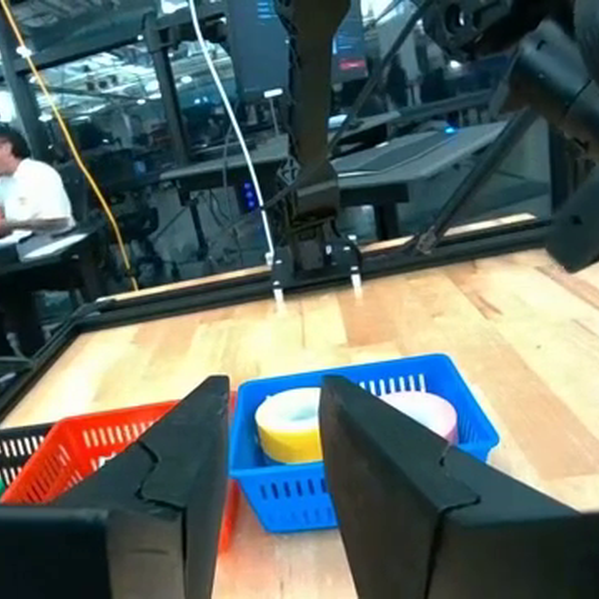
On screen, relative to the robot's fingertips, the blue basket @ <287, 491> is lower.
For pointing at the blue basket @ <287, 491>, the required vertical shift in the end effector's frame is down.
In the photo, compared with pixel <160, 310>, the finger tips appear lower.
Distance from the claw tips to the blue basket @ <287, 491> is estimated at 0.225 m.
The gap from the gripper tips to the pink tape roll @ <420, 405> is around 0.264 m.
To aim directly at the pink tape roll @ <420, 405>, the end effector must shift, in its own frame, down.
